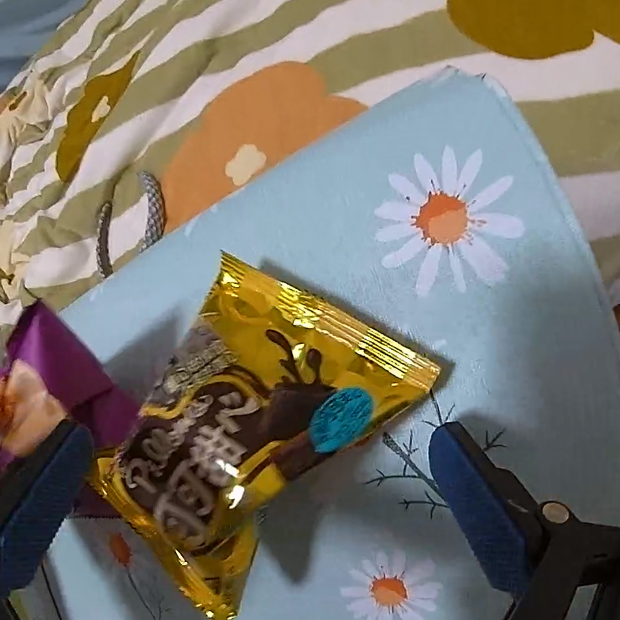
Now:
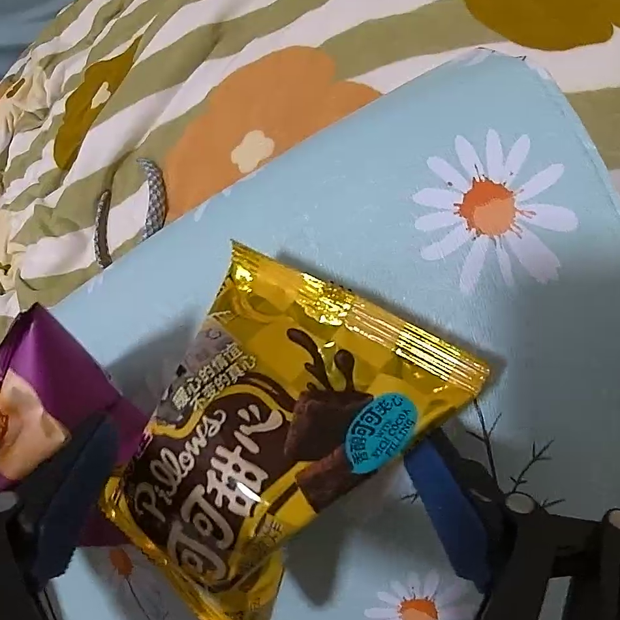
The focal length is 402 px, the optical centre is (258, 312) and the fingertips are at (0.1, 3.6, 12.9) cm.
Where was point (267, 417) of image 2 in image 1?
[246, 403]
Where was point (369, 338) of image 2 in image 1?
[336, 340]
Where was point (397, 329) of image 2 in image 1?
[360, 333]
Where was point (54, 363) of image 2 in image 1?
[56, 354]
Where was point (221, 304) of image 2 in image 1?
[209, 306]
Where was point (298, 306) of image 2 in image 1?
[276, 310]
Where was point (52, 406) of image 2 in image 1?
[54, 389]
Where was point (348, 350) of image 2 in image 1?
[317, 349]
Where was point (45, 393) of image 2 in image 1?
[48, 378]
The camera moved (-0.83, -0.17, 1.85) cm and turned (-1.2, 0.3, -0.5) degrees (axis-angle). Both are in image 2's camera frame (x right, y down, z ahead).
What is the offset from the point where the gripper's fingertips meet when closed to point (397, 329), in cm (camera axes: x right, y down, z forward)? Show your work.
In image 1: (360, 333)
Lens distortion: too large to triangulate
Depth: about 11.0 cm
Right of the camera: about 4.0 cm
Down from the camera: about 0.5 cm
From the fingertips = (right, down, depth) - fingertips = (4.0, 0.5, 11.0) - (0.1, 3.6, 12.9) = (3.9, -3.1, -1.9) cm
Is that point where the fingertips would close? no
